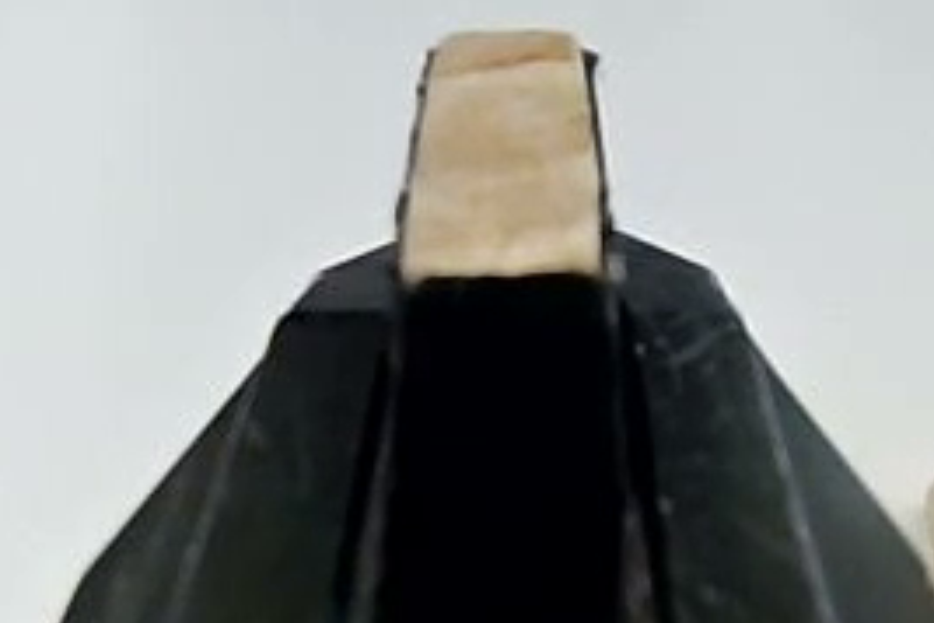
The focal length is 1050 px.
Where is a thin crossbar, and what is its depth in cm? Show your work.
Pixel: (505, 138)
Endpoints: (409, 162), (598, 152)
Apparent size = √((598 - 409)² + (162 - 152)²) = 189 px
Actual size ≈ 1.3 cm
Depth = focal length · actual size / apparent size = 1050 · 1.3 / 189 = 7.2 cm
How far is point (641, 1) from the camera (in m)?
0.356
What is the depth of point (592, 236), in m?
0.067
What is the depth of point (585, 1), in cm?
35.2
